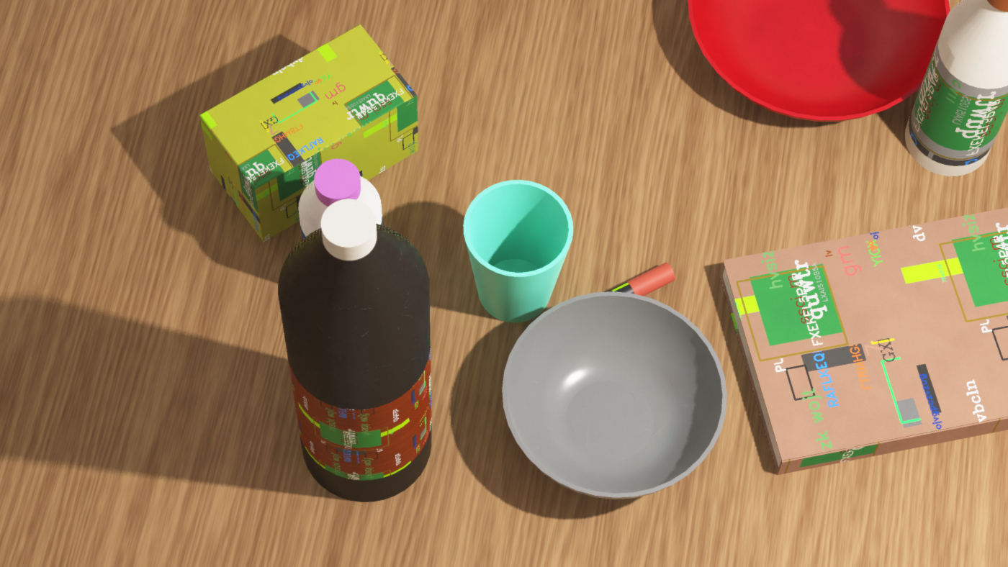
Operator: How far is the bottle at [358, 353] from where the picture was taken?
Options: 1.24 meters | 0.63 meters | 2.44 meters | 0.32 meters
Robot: 1.24 meters
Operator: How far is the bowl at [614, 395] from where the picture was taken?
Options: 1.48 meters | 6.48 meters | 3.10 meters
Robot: 1.48 meters
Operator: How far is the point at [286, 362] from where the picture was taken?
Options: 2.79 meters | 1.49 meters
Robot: 1.49 meters
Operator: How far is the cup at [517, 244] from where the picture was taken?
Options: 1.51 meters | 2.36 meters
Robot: 1.51 meters
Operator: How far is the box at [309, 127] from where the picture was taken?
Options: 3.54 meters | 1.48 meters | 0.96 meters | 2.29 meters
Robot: 1.48 meters
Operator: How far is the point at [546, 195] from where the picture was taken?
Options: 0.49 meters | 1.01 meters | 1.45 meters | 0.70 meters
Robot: 1.45 meters
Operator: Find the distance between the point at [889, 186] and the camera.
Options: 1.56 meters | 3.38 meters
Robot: 1.56 meters
